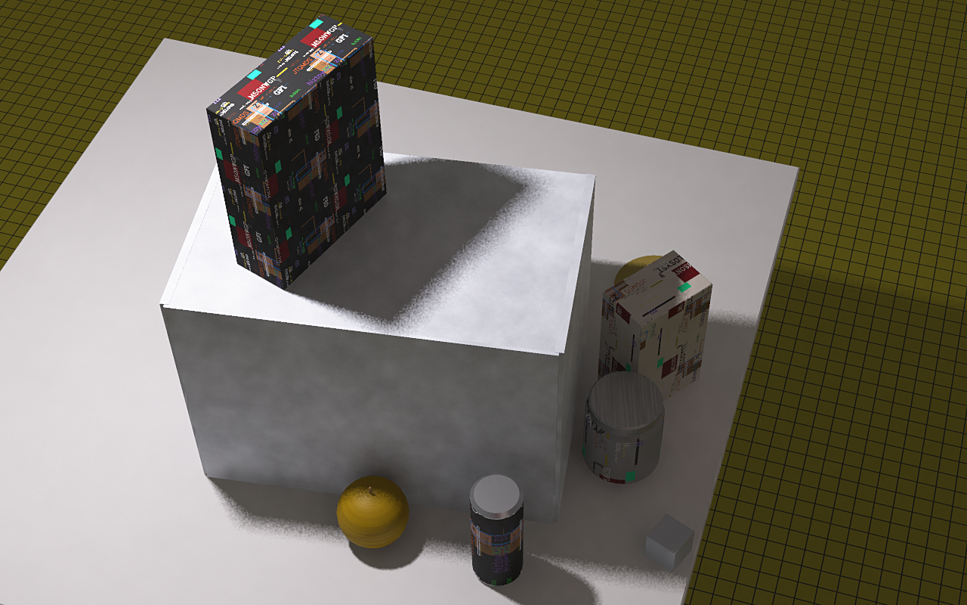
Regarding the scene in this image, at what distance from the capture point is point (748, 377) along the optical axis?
2.573 m

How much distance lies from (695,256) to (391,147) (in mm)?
430

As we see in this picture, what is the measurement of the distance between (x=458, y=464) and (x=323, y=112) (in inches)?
15.99

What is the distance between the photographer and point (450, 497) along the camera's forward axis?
65.04 inches

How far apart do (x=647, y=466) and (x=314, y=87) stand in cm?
57.0

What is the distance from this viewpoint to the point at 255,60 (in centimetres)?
216.2

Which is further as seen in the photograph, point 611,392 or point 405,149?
point 405,149

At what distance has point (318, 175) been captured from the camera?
1458 millimetres

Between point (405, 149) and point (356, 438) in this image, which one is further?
point (405, 149)

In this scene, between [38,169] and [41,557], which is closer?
[41,557]

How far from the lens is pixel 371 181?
1.546 metres

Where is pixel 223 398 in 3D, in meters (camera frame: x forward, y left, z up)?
(1.586, 0.265, -0.098)

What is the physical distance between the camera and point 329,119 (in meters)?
1.430

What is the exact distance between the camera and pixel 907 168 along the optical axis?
289.1 cm

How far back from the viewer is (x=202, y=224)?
155.9cm

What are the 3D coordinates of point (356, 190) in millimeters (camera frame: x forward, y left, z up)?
(1529, 125, 110)

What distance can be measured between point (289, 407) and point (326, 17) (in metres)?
0.397

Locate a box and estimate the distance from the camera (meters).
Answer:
[656, 324], 1.635 meters
